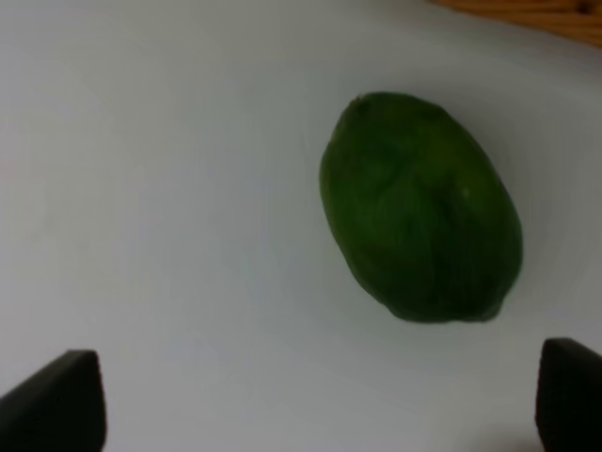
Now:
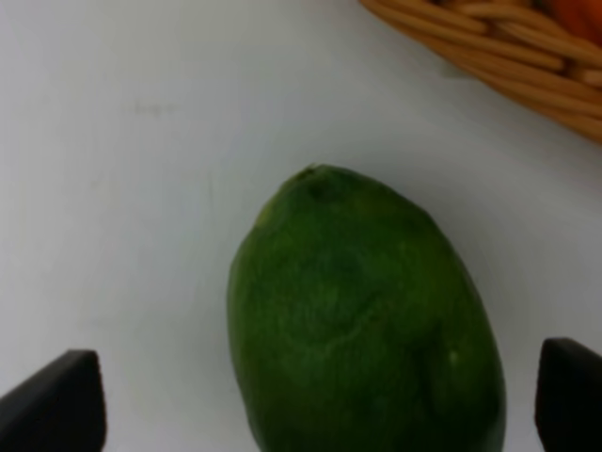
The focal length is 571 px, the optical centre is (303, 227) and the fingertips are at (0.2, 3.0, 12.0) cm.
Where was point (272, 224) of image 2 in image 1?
[338, 137]
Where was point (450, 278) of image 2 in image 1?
[459, 142]
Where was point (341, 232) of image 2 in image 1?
[380, 129]
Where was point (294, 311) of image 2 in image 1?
[357, 183]
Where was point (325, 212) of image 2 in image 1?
[368, 120]
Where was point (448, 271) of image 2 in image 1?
[457, 138]
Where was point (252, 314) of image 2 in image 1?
[332, 194]
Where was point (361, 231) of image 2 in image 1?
[393, 125]
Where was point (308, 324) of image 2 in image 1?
[367, 188]
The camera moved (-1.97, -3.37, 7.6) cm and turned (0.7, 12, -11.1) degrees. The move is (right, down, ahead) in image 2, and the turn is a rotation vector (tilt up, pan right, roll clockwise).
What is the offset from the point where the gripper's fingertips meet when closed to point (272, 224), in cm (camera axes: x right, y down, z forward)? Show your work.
In image 1: (338, 137)
Lens distortion: small
Without the rotation = (338, 137) rotated by (-0.7, -12, 11.1) degrees = (235, 140)
Parallax in y = 140 - 224 = -84 px
Pixels from centre = 140 - 227 = -87 px
Depth = (focal length · move down - pixels from centre · move ahead) / parallax = (571 · (-3.37) - (-87) · 7.6) / (-84) = (-1924.27 - (-661.2)) / (-84) = -1263.07 / (-84) = 15.0 cm
Right of the camera = (x - centre x) · depth / focal length = (272 - 303) · 15.0 / 571 = -0.8 cm
Down from the camera = (y - centre y) · depth / focal length = (224 - 227) · 15.0 / 571 = -0.1 cm
From the fingertips = (right, down, depth) - fingertips = (-0.8, -0.1, 15.0) - (0.2, 3.0, 12.0) = (-1.0, -3.1, 3.0) cm
Is that point where the fingertips would close? no
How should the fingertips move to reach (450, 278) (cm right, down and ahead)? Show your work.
In image 1: (459, 142)
Lens distortion: small
Without the rotation = (459, 142) rotated by (-0.7, -12, 11.1) degrees = (348, 171)
Parallax in y = 171 - 278 = -107 px
Pixels from centre = 171 - 227 = -56 px
Depth = (focal length · move down - pixels from centre · move ahead) / parallax = (571 · (-3.37) - (-56) · 7.6) / (-107) = (-1924.27 - (-425.6)) / (-107) = -1498.67 / (-107) = 14.0 cm
Right of the camera = (x - centre x) · depth / focal length = (450 - 303) · 14.0 / 571 = 3.6 cm
Down from the camera = (y - centre y) · depth / focal length = (278 - 227) · 14.0 / 571 = 1.3 cm
From the fingertips = (right, down, depth) - fingertips = (3.6, 1.3, 14.0) - (0.2, 3.0, 12.0) = (3.4, -1.7, 2.0) cm
Is that point where the fingertips would close? no
